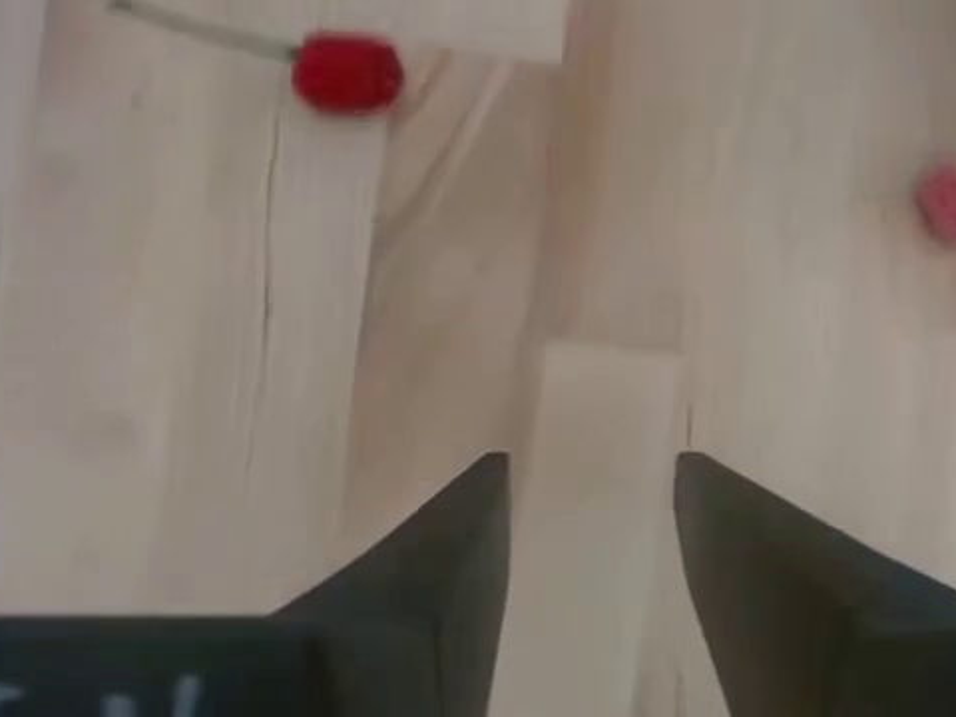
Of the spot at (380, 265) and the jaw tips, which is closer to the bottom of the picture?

the jaw tips

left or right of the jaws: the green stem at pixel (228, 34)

left

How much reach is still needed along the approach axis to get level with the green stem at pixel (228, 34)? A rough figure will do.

10 centimeters

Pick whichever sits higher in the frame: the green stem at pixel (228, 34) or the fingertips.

the green stem at pixel (228, 34)

